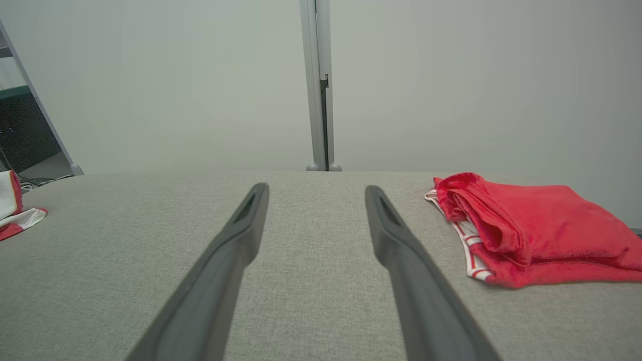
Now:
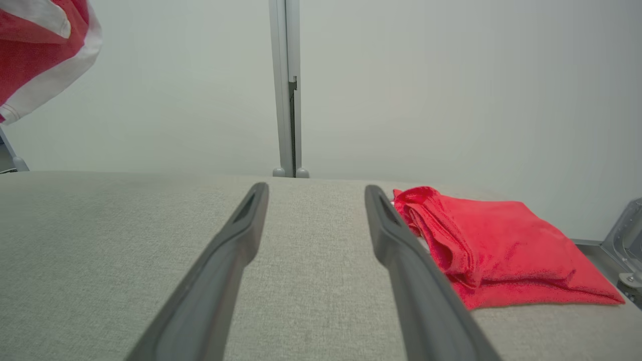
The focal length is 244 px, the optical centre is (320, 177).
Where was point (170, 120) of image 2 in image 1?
[210, 122]
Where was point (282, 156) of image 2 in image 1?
[315, 152]
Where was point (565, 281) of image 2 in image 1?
[617, 259]
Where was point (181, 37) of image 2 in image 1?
[218, 44]
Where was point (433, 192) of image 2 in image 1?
[476, 178]
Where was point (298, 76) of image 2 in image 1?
[329, 74]
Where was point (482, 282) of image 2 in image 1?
[532, 259]
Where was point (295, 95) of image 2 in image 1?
[327, 92]
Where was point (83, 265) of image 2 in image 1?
[156, 250]
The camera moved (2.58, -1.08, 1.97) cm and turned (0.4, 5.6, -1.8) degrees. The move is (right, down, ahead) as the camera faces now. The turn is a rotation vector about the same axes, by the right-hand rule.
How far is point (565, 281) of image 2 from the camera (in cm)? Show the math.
Same point in image 1: (617, 259)
Lens distortion: too large to triangulate
Depth by eye ≈ 22.5 cm
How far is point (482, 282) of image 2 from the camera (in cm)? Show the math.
Same point in image 1: (532, 259)
Lens distortion: too large to triangulate
Depth by eye ≈ 22.9 cm
